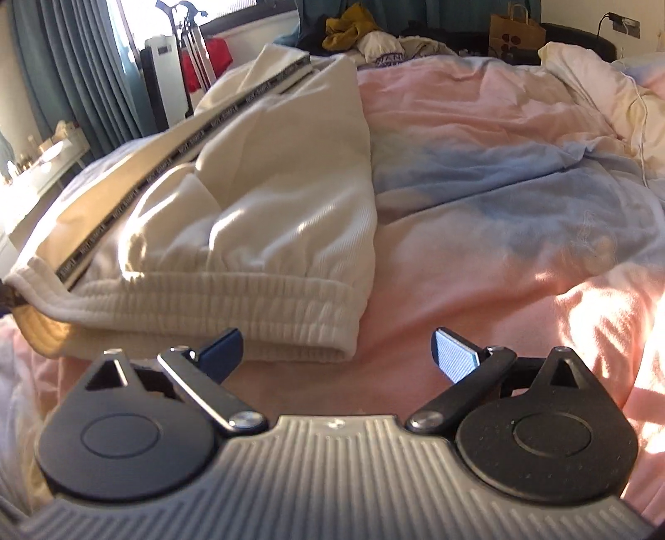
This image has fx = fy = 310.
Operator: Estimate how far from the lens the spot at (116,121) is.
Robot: 124.8 cm
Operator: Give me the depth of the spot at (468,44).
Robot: 118.6 cm
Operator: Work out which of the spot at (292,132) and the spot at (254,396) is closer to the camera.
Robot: the spot at (254,396)
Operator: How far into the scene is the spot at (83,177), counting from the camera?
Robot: 52.1 cm
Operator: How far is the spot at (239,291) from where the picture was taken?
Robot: 14.8 cm
